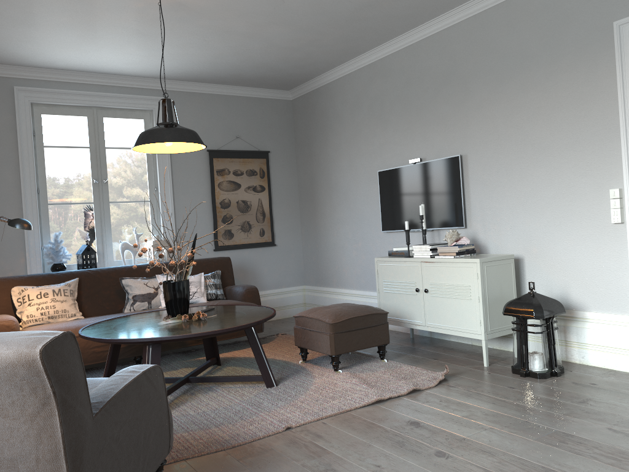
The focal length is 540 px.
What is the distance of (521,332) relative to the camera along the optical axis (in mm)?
3522

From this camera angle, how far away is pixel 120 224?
5619 mm

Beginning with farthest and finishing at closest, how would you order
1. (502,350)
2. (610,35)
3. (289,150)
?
(289,150)
(502,350)
(610,35)

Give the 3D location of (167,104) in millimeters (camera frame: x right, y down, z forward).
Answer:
(-994, -863, 3682)

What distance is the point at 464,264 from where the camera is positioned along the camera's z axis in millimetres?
3908

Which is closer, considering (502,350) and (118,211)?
(502,350)

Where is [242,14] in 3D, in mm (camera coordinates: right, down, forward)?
(-558, -1686, 4215)

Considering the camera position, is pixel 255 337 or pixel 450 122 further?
pixel 450 122

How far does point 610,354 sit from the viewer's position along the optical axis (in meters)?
3.54

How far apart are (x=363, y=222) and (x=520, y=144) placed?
201 cm

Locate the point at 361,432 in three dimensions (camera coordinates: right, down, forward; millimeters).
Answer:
(238, 1011, 2758)

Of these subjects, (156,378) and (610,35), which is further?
(610,35)

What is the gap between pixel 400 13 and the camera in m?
4.43

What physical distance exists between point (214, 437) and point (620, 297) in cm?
266

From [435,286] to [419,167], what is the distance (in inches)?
49.0

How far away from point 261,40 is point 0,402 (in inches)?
155

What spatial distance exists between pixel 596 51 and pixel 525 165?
2.88 feet

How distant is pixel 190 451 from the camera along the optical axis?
2.65 meters

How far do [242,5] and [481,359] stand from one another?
316cm

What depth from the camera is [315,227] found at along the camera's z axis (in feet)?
21.2

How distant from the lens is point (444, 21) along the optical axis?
4.55 m

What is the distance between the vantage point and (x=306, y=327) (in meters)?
4.06

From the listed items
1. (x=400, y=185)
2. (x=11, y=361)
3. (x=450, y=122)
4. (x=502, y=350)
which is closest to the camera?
(x=11, y=361)
